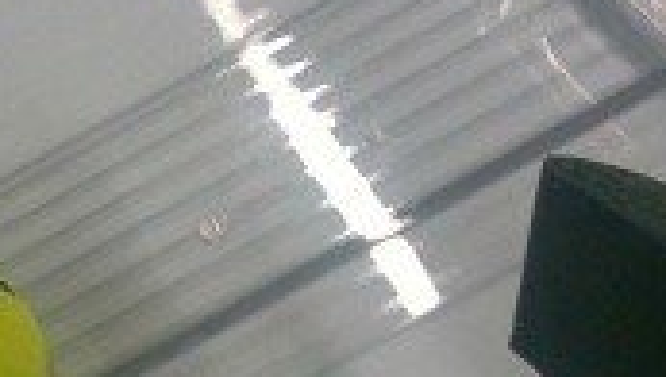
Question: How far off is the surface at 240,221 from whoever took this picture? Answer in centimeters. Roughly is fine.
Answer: 22 cm

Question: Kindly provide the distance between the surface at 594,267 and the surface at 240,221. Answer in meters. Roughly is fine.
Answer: 0.14 m

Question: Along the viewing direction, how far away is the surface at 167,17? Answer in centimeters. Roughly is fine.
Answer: 25 cm

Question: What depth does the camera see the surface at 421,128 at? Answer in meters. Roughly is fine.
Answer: 0.23 m

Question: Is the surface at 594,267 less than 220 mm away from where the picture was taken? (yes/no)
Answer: yes

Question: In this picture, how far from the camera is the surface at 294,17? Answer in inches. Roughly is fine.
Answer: 10 in

